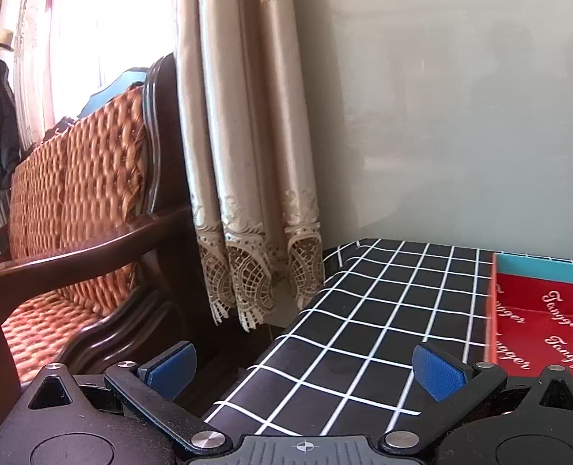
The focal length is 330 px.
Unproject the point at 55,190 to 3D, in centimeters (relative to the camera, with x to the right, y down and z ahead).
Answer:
(-75.9, -15.7, 88.5)

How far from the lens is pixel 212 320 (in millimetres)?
663

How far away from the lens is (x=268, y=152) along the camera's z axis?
53.5 cm

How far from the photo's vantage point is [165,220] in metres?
0.558

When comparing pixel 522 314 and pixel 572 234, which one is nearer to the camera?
pixel 522 314

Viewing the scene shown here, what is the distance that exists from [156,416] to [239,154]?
0.456 m

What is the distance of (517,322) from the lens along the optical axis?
0.830 ft

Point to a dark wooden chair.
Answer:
(85, 243)

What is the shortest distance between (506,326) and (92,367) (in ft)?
1.975

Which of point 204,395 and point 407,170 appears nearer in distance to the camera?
point 407,170

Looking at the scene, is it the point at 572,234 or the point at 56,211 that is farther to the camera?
the point at 56,211

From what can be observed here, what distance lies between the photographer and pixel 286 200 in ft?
1.804

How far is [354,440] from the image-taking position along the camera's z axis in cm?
5.6

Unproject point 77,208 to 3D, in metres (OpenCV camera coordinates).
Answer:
(-0.569, -0.079, 0.763)

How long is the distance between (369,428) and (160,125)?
0.601 m

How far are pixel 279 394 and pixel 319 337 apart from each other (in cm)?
7.7

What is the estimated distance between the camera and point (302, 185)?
53.5cm

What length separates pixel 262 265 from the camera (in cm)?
53.2
